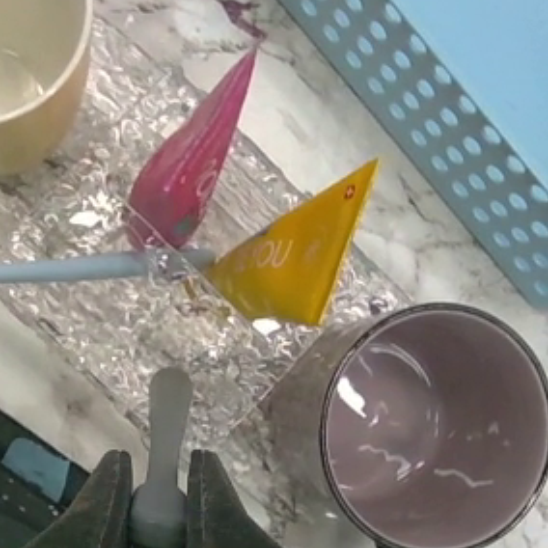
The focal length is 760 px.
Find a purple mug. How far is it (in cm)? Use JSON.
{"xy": [435, 431], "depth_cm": 34.4}
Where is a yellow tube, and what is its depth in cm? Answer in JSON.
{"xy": [294, 253], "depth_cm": 22.3}
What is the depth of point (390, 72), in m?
0.31
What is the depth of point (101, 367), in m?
0.33
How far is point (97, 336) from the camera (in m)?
0.33
